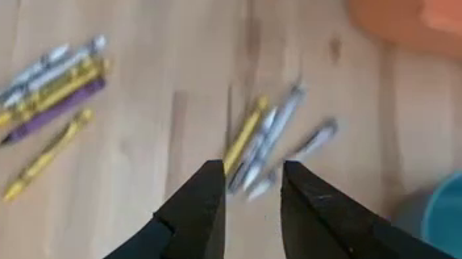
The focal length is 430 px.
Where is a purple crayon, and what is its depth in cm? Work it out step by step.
Location: (86, 91)
Edges: (0, 144), (104, 80)
Size in the image = sqrt((104 - 0)^2 + (144 - 80)^2) = 122 px
Real size ≈ 9.3 cm
Distance from the camera = focal length * real size / size in the image = 430 * 9.3 / 122 = 32.8 cm
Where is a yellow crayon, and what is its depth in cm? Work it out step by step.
Location: (33, 168)
Edges: (4, 200), (89, 110)
Size in the image = sqrt((89 - 4)^2 + (200 - 110)^2) = 124 px
Real size ≈ 9.2 cm
Distance from the camera = focal length * real size / size in the image = 430 * 9.2 / 124 = 31.9 cm
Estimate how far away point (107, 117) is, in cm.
33.3
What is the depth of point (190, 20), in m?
0.35
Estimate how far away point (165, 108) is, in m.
0.34
